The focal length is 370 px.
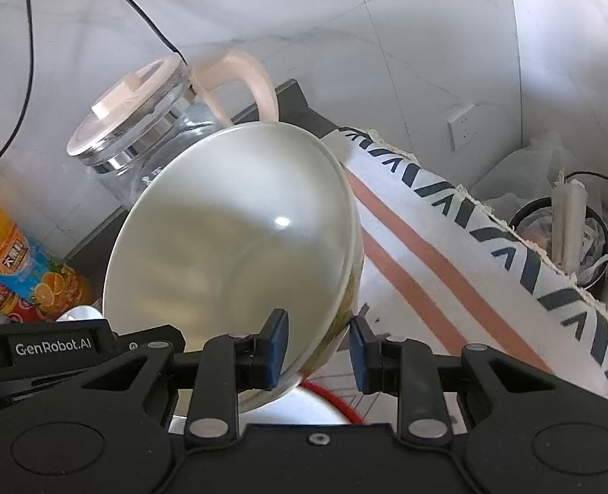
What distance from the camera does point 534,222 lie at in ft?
2.107

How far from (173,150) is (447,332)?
11.13 inches

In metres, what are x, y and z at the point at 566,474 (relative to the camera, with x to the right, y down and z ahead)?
(0.039, 0.036, 0.038)

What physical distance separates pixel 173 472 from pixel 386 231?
312 millimetres

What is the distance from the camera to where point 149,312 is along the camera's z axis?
0.611 ft

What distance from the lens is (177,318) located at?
0.639 ft

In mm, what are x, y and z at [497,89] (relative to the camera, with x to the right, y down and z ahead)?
(453, -369, 729)

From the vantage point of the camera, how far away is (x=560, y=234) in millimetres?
572

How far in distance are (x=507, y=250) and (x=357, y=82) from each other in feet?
1.354

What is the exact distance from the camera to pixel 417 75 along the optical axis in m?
0.610

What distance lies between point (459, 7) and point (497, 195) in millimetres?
447

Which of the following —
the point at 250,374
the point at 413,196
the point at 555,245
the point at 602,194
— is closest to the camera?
the point at 250,374

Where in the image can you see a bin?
(559, 237)

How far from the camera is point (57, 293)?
43.3cm

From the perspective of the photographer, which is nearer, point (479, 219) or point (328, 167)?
point (328, 167)

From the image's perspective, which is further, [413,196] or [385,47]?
[385,47]

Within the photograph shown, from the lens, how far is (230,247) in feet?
0.702

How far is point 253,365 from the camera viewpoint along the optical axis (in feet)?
0.312

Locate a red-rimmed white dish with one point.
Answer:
(309, 407)
